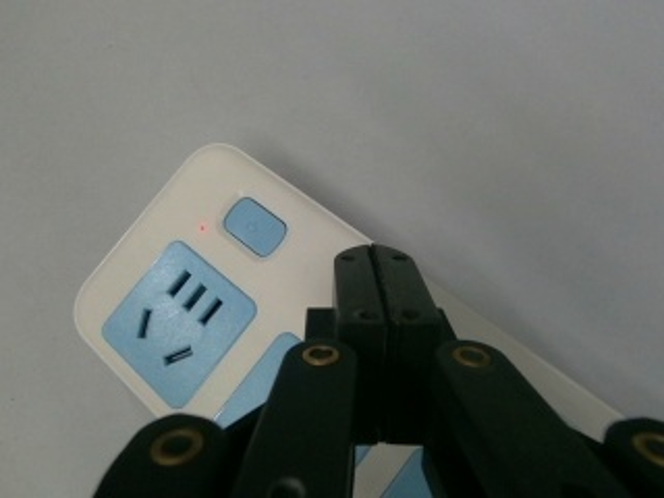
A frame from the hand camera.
point (71, 416) distance from viewpoint: 5.9in
deeper of point (403, 426) and the small red light located at (202, 227): The small red light located at (202, 227)
estimated depth of point (266, 250): 4.8in
point (380, 167) or point (306, 204) in front: Point (306, 204)
measured depth of point (478, 252): 5.5in
point (575, 453) depth (from camera): 1.9in
